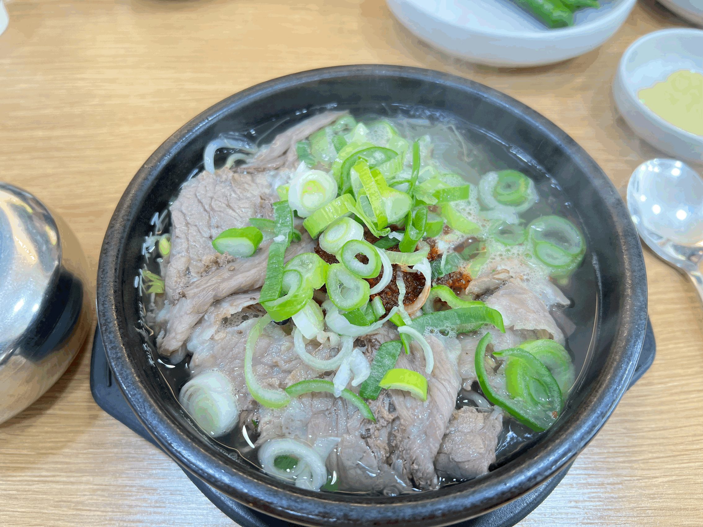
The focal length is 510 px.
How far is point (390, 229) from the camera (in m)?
0.175
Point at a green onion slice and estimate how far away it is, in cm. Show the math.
Location: (277, 251)
Edge pixels: (269, 300), (286, 201)
Size in pixels = √((286 − 269)² + (300 − 201)²) = 100 px
Physical size ≈ 3.2 cm
Distance from the camera = focal length × physical size ÷ size in pixels = 510 × 3.2 ÷ 100 = 16.3 cm
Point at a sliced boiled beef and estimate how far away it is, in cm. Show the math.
Location: (219, 290)
Edge pixels: (157, 339), (306, 232)
Size in pixels = √((306 − 157)² + (339 − 232)²) = 183 px
Physical size ≈ 6.1 cm
Distance from the camera = focal length × physical size ÷ size in pixels = 510 × 6.1 ÷ 183 = 17.0 cm
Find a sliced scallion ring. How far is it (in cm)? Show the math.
Location: (249, 371)
Edge pixels: (252, 327), (269, 407)
Size in pixels = √((269 − 252)² + (407 − 327)²) = 82 px
Physical size ≈ 2.5 cm
Distance from the camera = focal length × physical size ÷ size in pixels = 510 × 2.5 ÷ 82 = 15.5 cm
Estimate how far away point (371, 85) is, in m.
0.212
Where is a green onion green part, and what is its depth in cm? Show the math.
Location: (238, 242)
Edge pixels: (212, 245), (263, 237)
Size in pixels = √((263 − 212)² + (245 − 237)²) = 52 px
Physical size ≈ 1.7 cm
Distance from the camera = focal length × physical size ÷ size in pixels = 510 × 1.7 ÷ 52 = 16.7 cm
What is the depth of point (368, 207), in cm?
17.5
